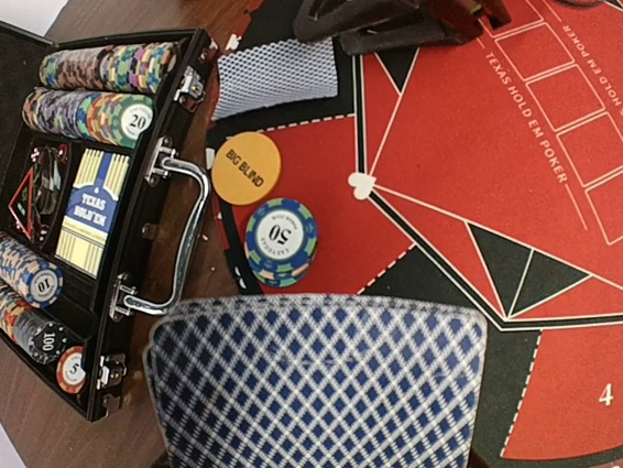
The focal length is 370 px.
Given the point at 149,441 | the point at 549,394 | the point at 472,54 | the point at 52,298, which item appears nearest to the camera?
the point at 549,394

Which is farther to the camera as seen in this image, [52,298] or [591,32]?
[52,298]

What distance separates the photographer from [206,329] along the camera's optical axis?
6.2 centimetres

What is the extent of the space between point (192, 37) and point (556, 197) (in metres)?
0.26

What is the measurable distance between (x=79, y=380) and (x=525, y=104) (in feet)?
1.20

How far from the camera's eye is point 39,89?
268mm

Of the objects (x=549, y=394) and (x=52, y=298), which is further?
(x=52, y=298)

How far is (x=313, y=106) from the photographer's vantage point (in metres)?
0.23

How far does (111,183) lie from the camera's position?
24.0cm

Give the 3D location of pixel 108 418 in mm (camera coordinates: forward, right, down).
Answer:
(246, -167, 151)

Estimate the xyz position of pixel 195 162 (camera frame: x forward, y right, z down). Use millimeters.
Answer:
(249, -82, -50)

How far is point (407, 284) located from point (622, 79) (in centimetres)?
20.2

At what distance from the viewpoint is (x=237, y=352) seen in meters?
0.06

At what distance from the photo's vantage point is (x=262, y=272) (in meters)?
0.20

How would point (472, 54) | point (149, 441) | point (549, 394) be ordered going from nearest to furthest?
point (549, 394), point (472, 54), point (149, 441)

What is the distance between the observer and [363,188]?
211 mm

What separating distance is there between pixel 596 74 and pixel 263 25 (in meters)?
0.24

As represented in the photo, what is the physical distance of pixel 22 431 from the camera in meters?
0.28

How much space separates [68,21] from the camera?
0.34 meters

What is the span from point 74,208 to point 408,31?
10.62 inches

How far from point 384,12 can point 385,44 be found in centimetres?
6.5

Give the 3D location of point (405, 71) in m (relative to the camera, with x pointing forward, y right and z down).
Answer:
(0.213, 0.059, -0.103)

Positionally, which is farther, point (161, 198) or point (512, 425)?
point (161, 198)
